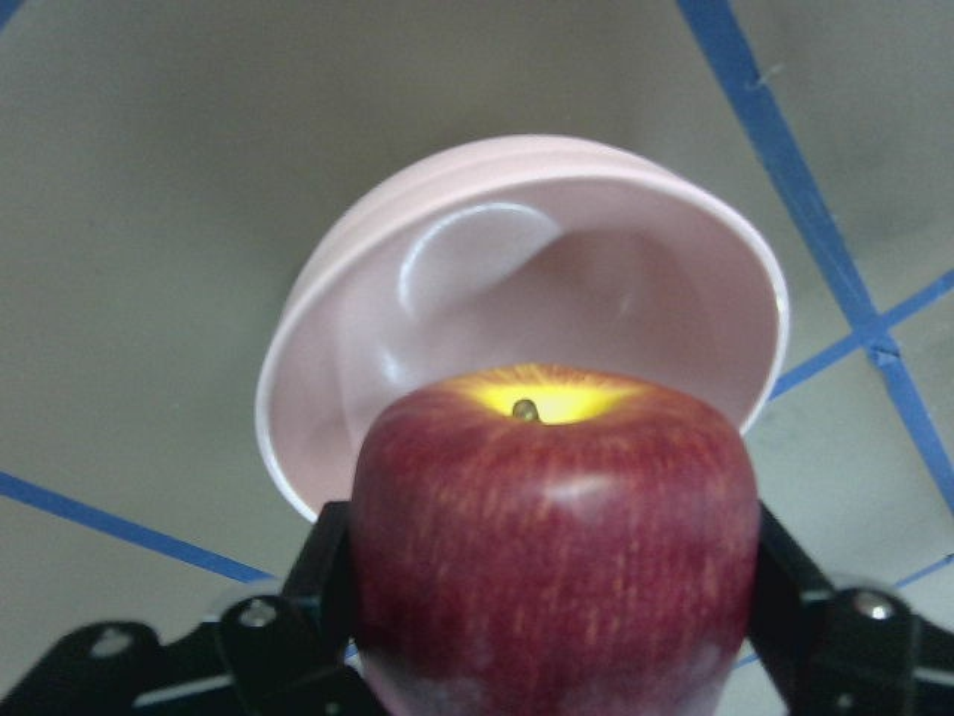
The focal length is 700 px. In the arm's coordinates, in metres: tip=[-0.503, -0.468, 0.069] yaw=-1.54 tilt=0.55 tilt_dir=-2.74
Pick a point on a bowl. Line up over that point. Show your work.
Bowl: at (492, 267)
Going straight down, the gripper lands at: (477, 329)
Gap right in the image ≈ 0.006 m
Gap up in the image ≈ 0.022 m
Image right, in the arm's axes = (cos(yaw), sin(yaw)) = (cos(-1.54), sin(-1.54)) = (0.031, -1.000)
Image up, in the arm's axes = (-sin(yaw), cos(yaw)) = (1.000, 0.031)
Move = gap right × image right + gap up × image up = 0.006 × (0.031, -1.000) + 0.022 × (1.000, 0.031) = (0.022, -0.005) m
Goal = tip + move = (-0.503, -0.468) + (0.022, -0.005) = (-0.481, -0.473) m
Length of the move = √(0.022² + (-0.005)²) = 0.023 m
Already lined up (within 0.02 m)? 0.023 ≥ 0.02, so no
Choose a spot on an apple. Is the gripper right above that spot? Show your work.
Apple: at (553, 537)
Going straight down, the gripper lands at: (477, 329)
Gap right in the image ≈ -0.007 m (as if seen from straight overhead; perspective puts the point's pixel right of the landing spot)
Gap up in the image ≈ 0.043 m (as if seen from straight overhead; perspective puts the point's pixel below the landing spot)
Image right, in the arm's axes = (cos(yaw), sin(yaw)) = (cos(-1.54), sin(-1.54)) = (0.031, -1.000)
Image up, in the arm's axes = (-sin(yaw), cos(yaw)) = (1.000, 0.031)
Move = gap right × image right + gap up × image up = -0.007 × (0.031, -1.000) + 0.043 × (1.000, 0.031) = (0.043, 0.008) m
Goal = tip + move = (-0.503, -0.468) + (0.043, 0.008) = (-0.460, -0.460) m
Length of the move = √(0.043² + 0.008²) = 0.044 m
Lined up (within 0.02 m)? 0.044 ≥ 0.02, so no
